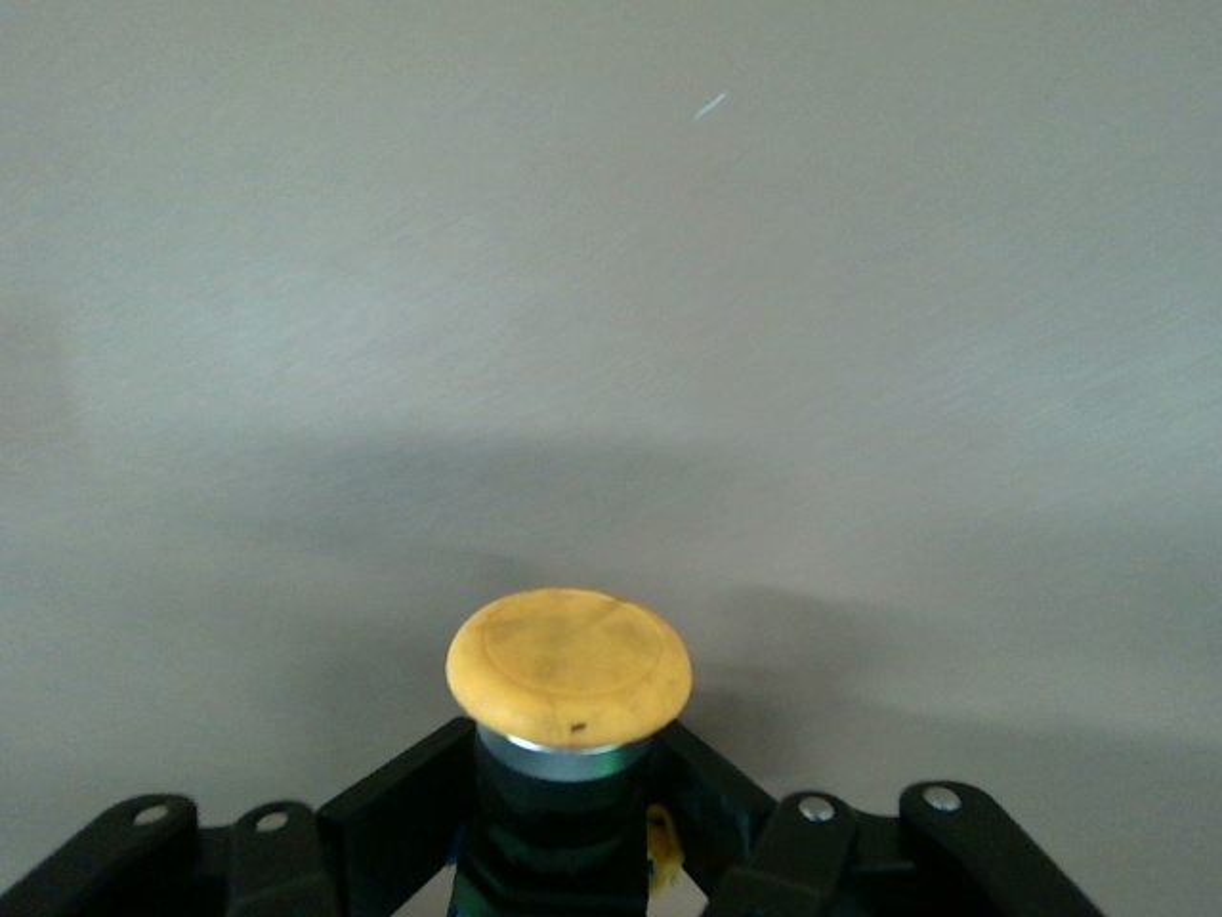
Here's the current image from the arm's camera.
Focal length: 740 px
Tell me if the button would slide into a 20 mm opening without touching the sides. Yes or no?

no

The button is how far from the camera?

121 mm

